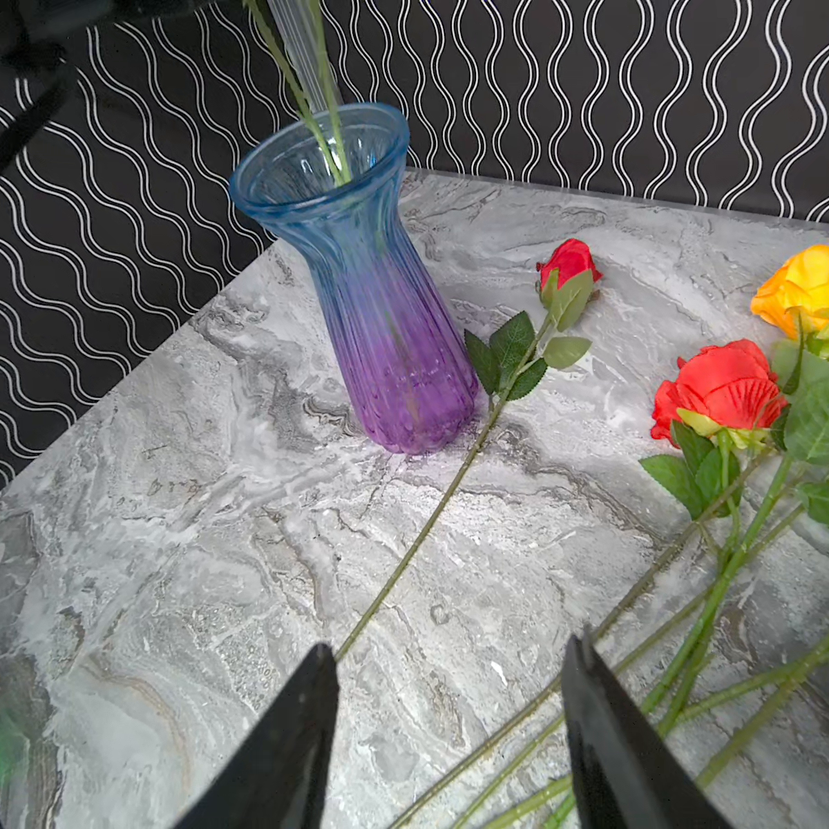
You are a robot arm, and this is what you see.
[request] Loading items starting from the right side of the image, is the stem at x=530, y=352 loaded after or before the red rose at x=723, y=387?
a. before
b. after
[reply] b
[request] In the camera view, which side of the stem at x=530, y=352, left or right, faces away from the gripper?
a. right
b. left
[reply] a
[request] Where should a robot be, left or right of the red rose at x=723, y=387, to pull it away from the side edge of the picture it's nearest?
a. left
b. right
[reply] a
